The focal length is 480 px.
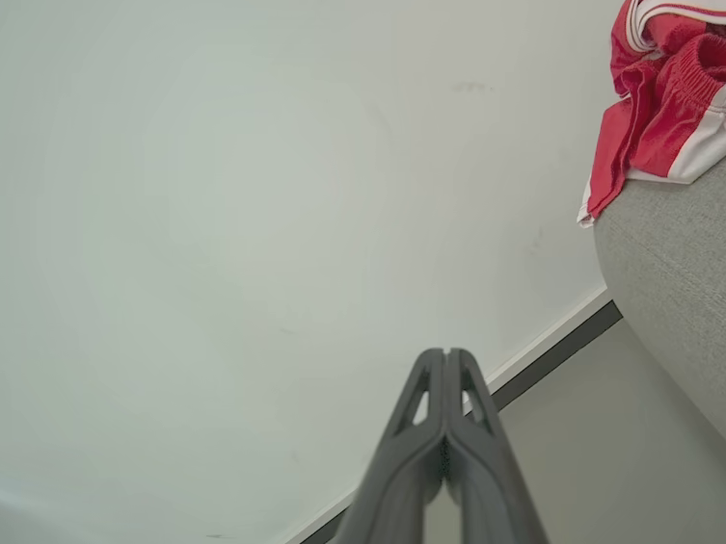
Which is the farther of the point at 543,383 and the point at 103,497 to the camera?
the point at 103,497

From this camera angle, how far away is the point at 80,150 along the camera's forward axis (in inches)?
25.70

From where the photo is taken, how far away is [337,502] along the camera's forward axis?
0.878m

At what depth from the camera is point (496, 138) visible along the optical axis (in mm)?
615

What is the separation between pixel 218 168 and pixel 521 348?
1.676 feet

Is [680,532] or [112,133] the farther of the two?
[112,133]

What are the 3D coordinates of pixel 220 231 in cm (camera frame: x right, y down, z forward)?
(-18.7, -5.2, 68.6)

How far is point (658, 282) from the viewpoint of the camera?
0.954ft

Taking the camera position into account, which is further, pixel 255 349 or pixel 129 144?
pixel 255 349

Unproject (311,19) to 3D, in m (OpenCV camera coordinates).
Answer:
(-0.054, -0.280, 0.577)

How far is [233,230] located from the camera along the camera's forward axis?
26.95 inches

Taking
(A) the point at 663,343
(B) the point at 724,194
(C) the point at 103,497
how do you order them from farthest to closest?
(C) the point at 103,497
(A) the point at 663,343
(B) the point at 724,194

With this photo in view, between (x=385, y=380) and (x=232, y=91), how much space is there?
460 millimetres

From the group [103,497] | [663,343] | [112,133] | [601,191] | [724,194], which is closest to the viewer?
[724,194]

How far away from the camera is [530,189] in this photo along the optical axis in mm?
638

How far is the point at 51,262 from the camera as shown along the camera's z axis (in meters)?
0.715

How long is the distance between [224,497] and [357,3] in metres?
0.837

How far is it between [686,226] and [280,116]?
48.7 centimetres

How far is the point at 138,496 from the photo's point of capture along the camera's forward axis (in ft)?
2.965

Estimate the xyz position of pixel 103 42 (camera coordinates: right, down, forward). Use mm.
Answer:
(-283, -252, 602)

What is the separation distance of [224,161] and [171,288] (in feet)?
0.669

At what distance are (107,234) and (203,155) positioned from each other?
17.6 centimetres

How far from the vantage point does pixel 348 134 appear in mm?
625
